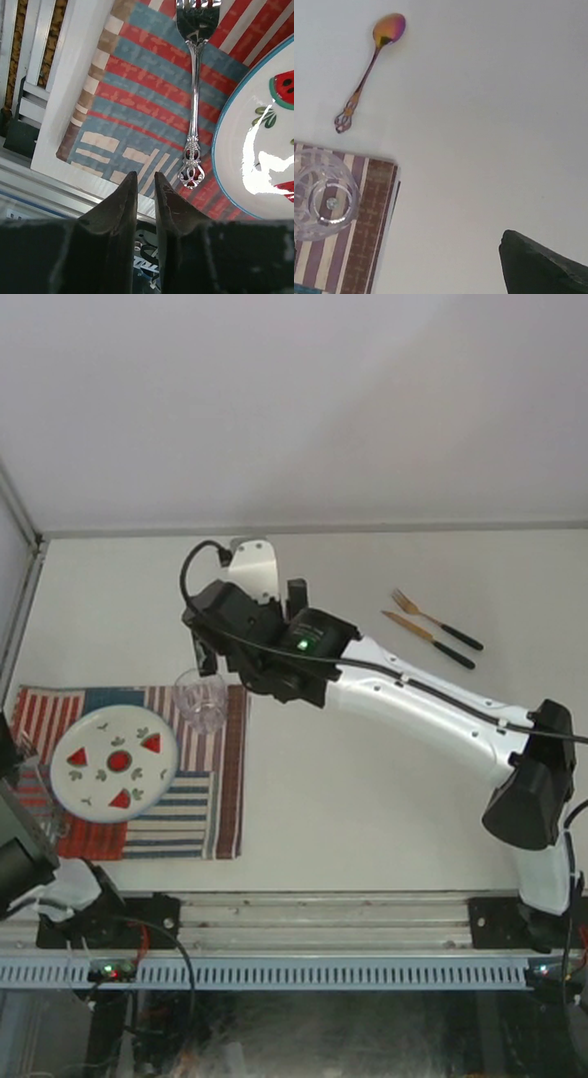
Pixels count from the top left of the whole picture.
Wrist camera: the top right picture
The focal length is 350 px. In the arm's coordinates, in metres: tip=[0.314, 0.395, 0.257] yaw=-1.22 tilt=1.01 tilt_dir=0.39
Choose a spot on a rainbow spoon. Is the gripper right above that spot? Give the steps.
Rainbow spoon: pixel (369, 72)
Where the gripper would land: (409, 237)
Gap right in the picture ≈ -0.047 m
Gap up in the picture ≈ 0.198 m
Picture right, in the arm's axes = (cos(yaw), sin(yaw)) = (cos(-1.22), sin(-1.22)) = (0.344, -0.939)
Picture up, in the arm's axes = (-sin(yaw), cos(yaw)) = (0.939, 0.344)
Move = gap right · picture right + gap up · picture up = -0.047 · (0.344, -0.939) + 0.198 · (0.939, 0.344) = (0.170, 0.112) m
Goal = tip + move = (0.314, 0.395) + (0.170, 0.112) = (0.484, 0.507) m
Length of the move = √(0.170² + 0.112²) = 0.204 m
Lined up (within 0.02 m)? 0.204 ≥ 0.02, so no
